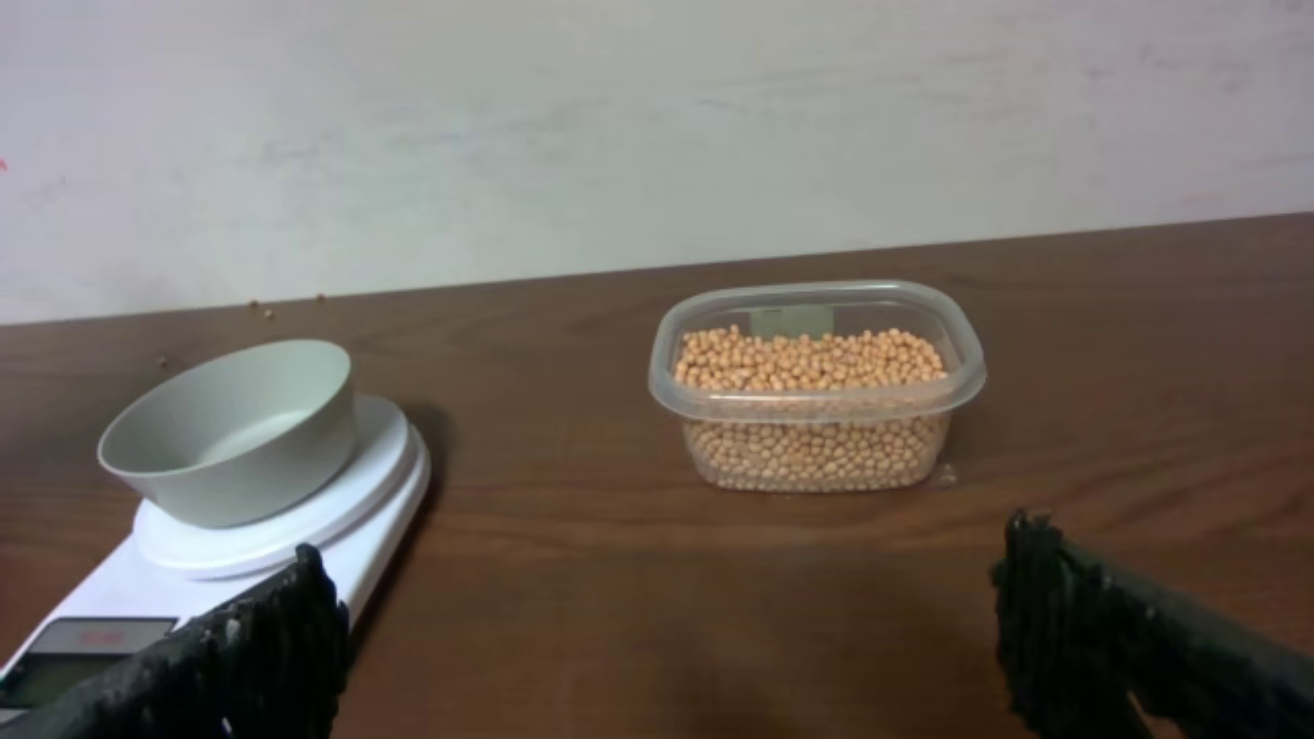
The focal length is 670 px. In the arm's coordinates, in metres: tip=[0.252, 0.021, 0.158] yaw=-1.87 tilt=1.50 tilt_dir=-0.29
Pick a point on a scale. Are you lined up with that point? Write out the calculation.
Scale: pixel (179, 565)
Going straight down, the gripper lands: below the picture
Gap right in the picture ~ -0.239 m
Gap up in the picture ~ 0.160 m
Picture right, in the arm's axes = (cos(yaw), sin(yaw)) = (cos(-1.87), sin(-1.87)) = (-0.295, -0.956)
Picture up, in the arm's axes = (-sin(yaw), cos(yaw)) = (0.956, -0.295)
Move = gap right * picture right + gap up * picture up = -0.239 * (-0.295, -0.956) + 0.160 * (0.956, -0.295) = (0.223, 0.181) m
Goal = tip + move = (0.252, 0.021) + (0.223, 0.181) = (0.475, 0.202) m
Distance to move = sqrt(0.223**2 + 0.181**2) = 0.287 m
Lined up (within 0.02 m)? 0.287 >= 0.02, so no
